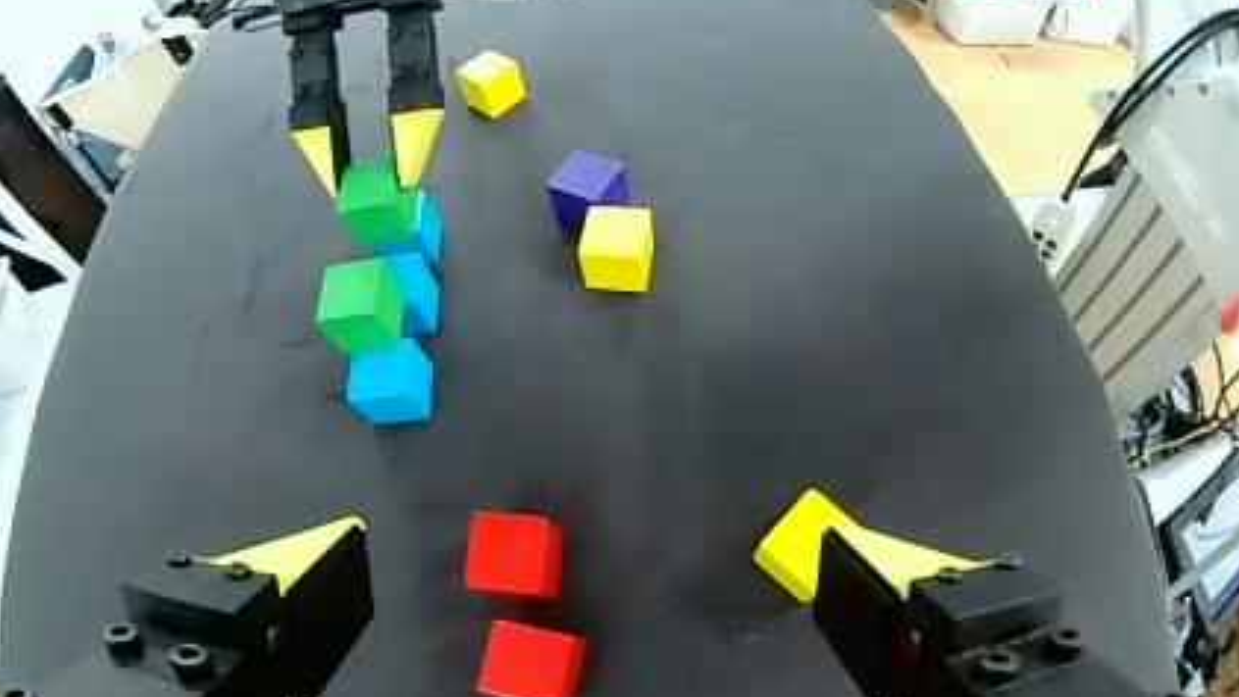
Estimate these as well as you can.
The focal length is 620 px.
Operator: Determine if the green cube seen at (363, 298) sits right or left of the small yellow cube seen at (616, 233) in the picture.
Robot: left
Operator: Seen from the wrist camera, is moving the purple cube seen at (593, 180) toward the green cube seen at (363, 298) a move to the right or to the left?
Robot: left
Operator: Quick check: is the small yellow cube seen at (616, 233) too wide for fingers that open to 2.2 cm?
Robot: Yes
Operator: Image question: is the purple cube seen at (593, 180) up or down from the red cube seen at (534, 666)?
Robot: up
